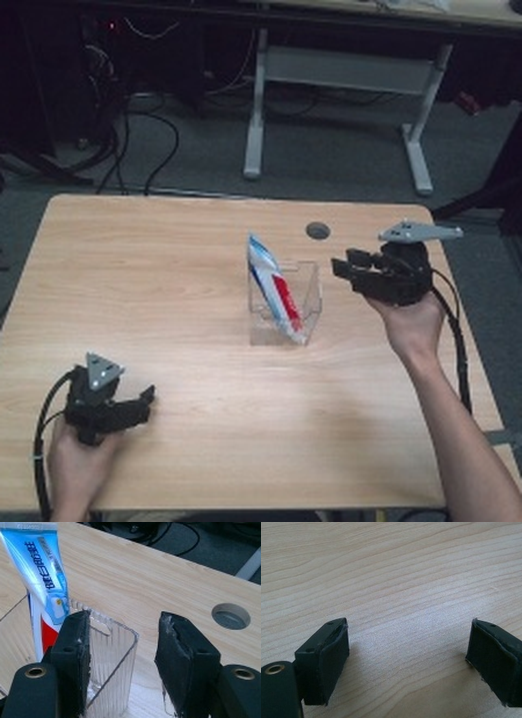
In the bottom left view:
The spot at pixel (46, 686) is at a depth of 6.3 cm.
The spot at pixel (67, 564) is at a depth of 43.4 cm.
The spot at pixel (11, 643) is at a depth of 22.0 cm.
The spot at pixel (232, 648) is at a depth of 32.2 cm.
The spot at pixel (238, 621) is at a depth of 36.2 cm.
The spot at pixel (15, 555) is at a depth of 18.1 cm.
